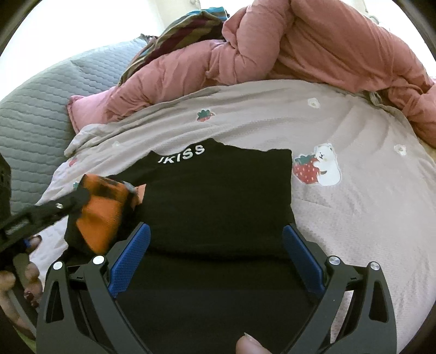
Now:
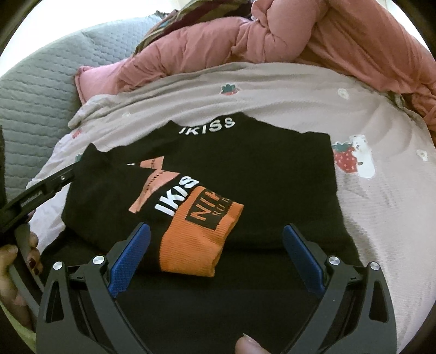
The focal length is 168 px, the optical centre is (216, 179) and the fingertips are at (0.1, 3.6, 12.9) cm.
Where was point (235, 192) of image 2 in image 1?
[208, 211]
